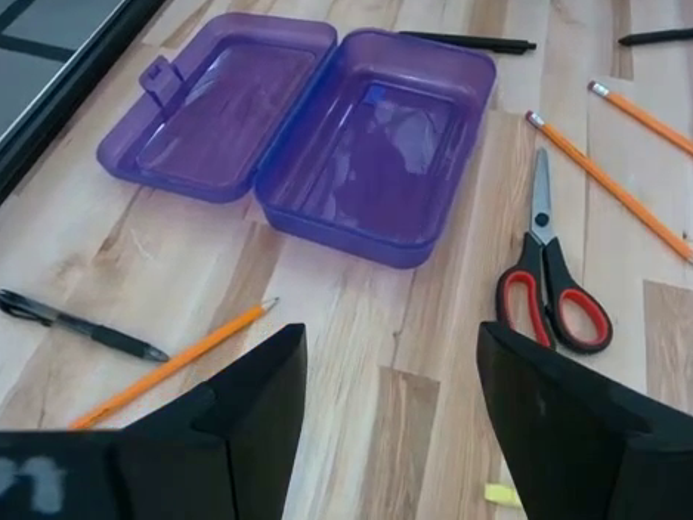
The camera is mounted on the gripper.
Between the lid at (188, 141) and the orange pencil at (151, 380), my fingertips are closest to the orange pencil.
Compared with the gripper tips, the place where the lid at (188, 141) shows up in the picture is higher.
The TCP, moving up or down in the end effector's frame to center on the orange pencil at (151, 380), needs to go 11.8 cm down.
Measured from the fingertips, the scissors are 27.9 cm away.
